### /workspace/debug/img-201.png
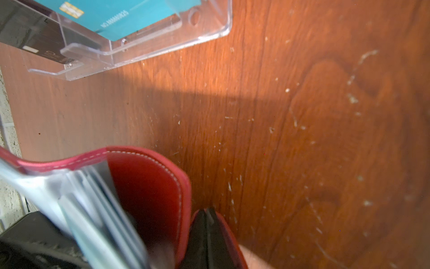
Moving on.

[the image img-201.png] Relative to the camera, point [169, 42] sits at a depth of 3 inches.
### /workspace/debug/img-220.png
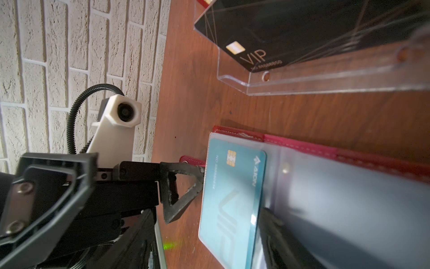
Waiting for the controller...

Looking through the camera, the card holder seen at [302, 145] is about 3 inches away.
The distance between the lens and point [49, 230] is 3 inches.
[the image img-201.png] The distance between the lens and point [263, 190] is 3 inches.
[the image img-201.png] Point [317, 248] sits 3 inches from the camera.
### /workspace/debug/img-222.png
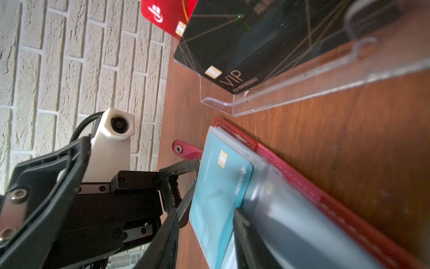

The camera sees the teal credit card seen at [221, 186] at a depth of 4 inches.
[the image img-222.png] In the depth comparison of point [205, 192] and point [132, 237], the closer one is point [205, 192].
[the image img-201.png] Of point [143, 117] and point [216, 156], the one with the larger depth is point [143, 117].
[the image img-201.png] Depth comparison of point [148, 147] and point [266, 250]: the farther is point [148, 147].
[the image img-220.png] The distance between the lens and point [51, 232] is 3 inches.
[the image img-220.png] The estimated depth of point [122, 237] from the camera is 3 inches.
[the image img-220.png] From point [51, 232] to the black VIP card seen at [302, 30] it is 6 inches.
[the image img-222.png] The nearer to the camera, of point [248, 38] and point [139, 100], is point [248, 38].
